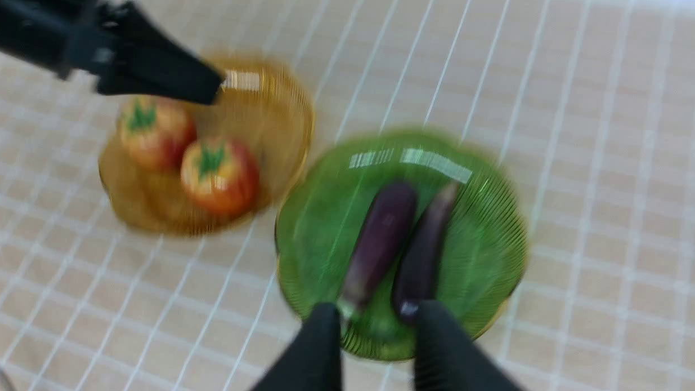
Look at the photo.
Operator: I want to know how far the amber plate at [265, 107] is from the camera.
Robot: The amber plate at [265, 107] sits about 54.1 cm away.
Operator: What's nearer the camera in this picture, point [54, 241] or point [334, 283]?
Robot: Point [334, 283], it seems.
Operator: State how much farther from the camera point [174, 176] is than point [406, 187].
Robot: That's about 7.0 cm.
Operator: Is the gap between the camera and point [574, 282] smaller than 30 cm? (Y/N)
Robot: N
